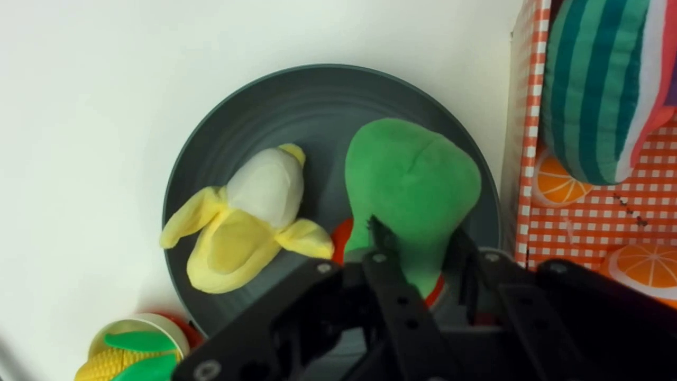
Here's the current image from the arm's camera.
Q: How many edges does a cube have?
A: A cube has 12 edges.
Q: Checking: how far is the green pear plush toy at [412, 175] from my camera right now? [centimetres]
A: The picture puts the green pear plush toy at [412, 175] at a depth of 14.6 cm.
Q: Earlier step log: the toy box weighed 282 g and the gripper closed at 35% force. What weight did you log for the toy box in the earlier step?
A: The toy box was logged at 282 g.
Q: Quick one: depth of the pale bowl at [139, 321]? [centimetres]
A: The pale bowl at [139, 321] is at a depth of 31.1 cm.
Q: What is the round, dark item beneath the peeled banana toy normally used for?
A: It is a plate, normally used for serving food.
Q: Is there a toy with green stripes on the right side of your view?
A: Yes, there is.
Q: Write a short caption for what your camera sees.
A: Robot gripper over plush toys on a plate
